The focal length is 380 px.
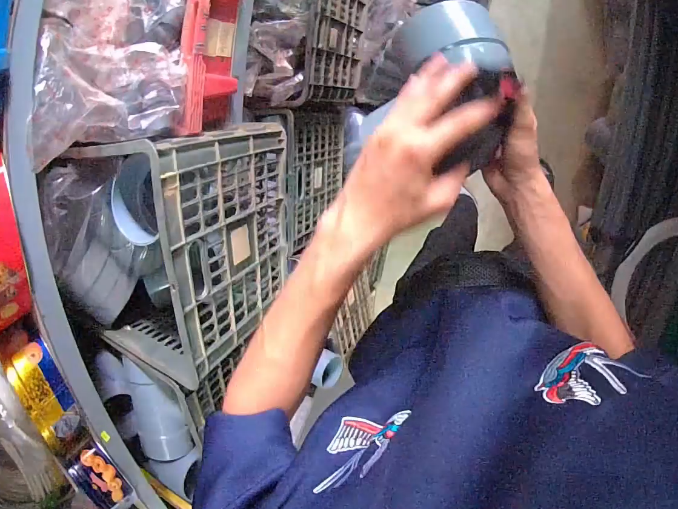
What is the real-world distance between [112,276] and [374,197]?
0.540m

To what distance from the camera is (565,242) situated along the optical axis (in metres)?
0.337

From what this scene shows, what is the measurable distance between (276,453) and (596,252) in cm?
93.3

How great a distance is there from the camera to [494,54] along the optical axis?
0.328 m

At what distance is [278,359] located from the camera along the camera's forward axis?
0.342 meters

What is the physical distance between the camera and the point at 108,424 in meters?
0.508

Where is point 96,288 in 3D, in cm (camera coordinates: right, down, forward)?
(-45.5, 5.0, 58.3)

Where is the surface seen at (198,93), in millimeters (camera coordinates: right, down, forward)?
(-236, -256, 535)

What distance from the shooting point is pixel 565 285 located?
332 millimetres

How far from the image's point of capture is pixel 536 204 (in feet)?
1.133

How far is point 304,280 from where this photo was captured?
332mm

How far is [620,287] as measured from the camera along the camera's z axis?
0.745 meters

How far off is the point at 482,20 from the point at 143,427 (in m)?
0.898

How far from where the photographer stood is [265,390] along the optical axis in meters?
0.344

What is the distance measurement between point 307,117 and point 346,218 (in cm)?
62.8

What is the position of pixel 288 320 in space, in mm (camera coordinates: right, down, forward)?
(-47, 59, 337)
